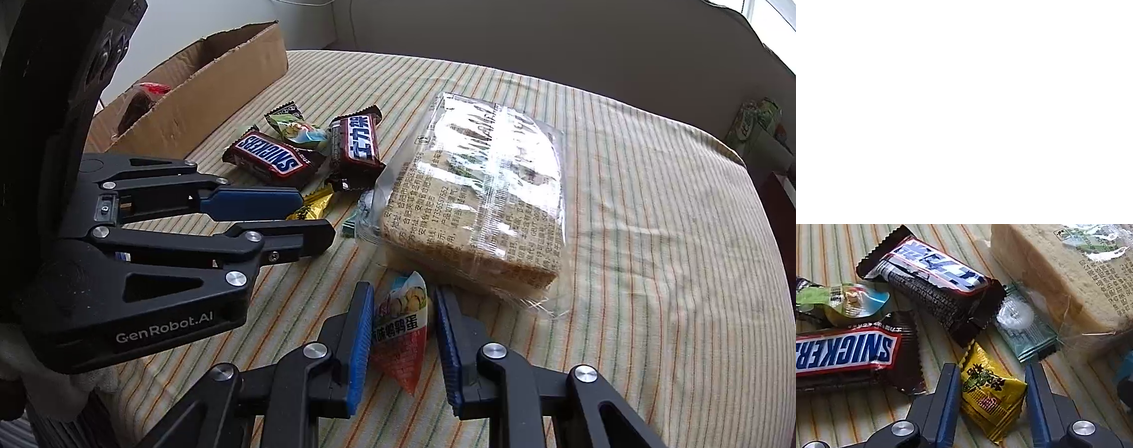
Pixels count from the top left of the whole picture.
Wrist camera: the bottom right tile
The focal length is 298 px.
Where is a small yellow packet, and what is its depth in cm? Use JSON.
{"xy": [991, 393], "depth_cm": 11.5}
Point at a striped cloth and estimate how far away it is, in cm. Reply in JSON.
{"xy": [829, 421], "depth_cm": 10.8}
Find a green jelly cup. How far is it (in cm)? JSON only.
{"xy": [839, 300], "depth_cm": 12.2}
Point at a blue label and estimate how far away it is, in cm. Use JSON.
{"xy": [936, 276], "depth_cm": 14.1}
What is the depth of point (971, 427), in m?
0.115
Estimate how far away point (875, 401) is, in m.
0.118
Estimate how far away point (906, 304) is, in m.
0.153
